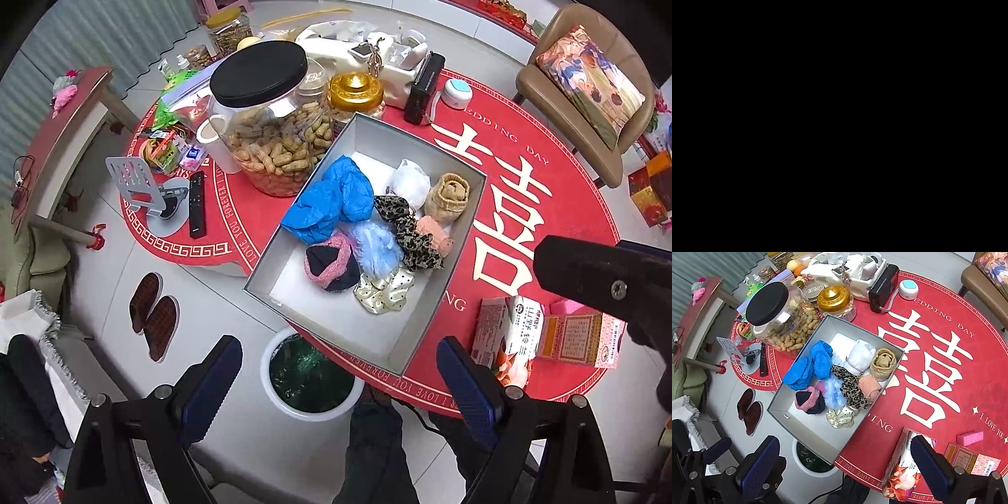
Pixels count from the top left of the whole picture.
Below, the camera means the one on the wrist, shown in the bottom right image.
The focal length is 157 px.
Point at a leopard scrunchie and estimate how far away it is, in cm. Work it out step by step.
Location: (852, 388)
Opposite edges: (841, 366), (860, 409)
Apparent span = sqrt((860 - 841)**2 + (409 - 366)**2) = 47 px
Physical span ~ 9.7 cm
Distance from the camera = focal length * physical span / apparent span = 157 * 9.7 / 47 = 32.4 cm
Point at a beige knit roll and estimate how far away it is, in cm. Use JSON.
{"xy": [883, 363], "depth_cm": 32.4}
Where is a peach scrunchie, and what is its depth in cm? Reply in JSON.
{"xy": [870, 388], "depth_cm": 34.7}
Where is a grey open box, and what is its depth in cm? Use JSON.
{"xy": [781, 400], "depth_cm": 38.9}
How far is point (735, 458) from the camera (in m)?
1.011
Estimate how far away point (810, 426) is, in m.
0.422
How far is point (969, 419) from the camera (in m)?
0.327
